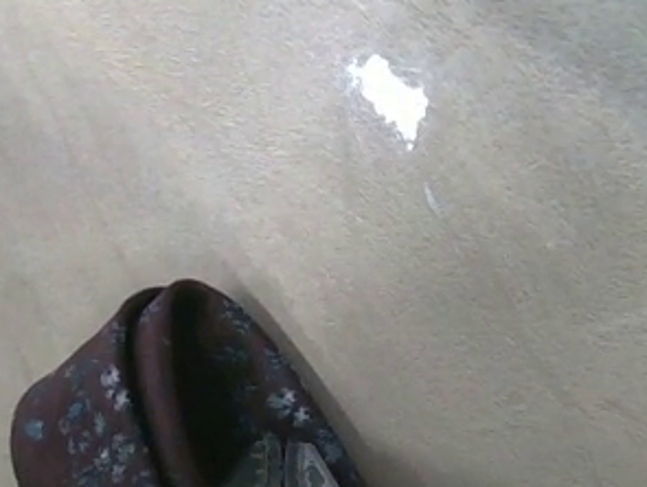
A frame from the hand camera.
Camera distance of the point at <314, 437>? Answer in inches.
That's 6.1 inches.
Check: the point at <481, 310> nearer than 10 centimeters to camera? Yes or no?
no
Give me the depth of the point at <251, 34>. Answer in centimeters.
It's roughly 16.3 centimeters from the lens.
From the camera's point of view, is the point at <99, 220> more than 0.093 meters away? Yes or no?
yes
